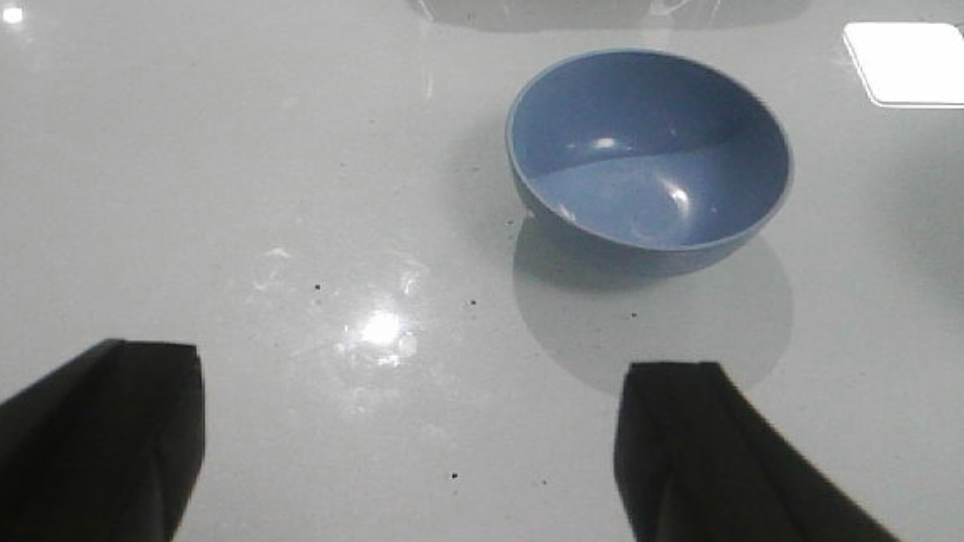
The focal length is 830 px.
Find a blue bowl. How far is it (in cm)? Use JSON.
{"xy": [649, 161], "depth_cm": 46.1}
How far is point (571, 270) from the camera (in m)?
0.424
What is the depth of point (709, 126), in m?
0.442
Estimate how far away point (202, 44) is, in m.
0.538
